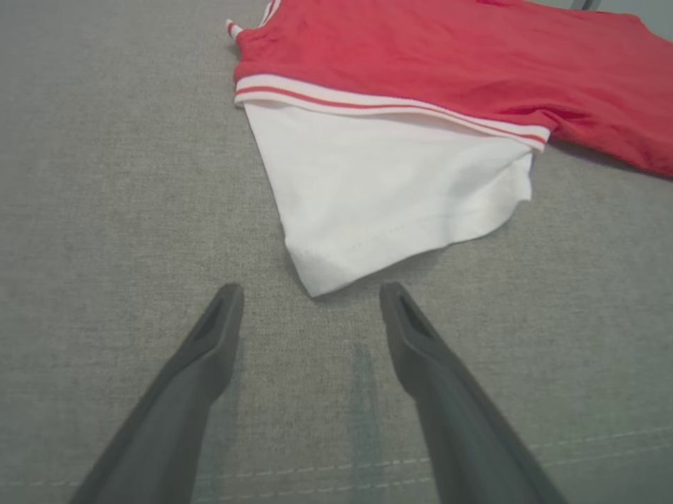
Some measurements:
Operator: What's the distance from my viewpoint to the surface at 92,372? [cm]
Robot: 10.4 cm
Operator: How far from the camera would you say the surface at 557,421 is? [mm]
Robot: 125 mm
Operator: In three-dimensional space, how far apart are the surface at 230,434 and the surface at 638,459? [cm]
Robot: 14.7 cm
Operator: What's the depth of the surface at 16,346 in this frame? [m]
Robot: 0.104 m
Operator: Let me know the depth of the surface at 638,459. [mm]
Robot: 123 mm
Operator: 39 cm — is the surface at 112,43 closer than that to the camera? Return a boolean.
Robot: true
